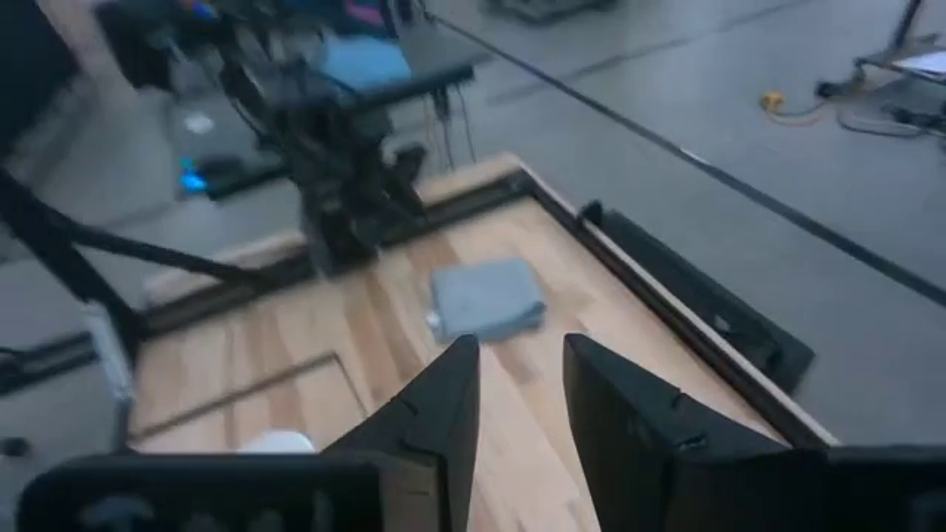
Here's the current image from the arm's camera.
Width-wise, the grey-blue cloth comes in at 165 mm.
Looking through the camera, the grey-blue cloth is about 729 mm away.
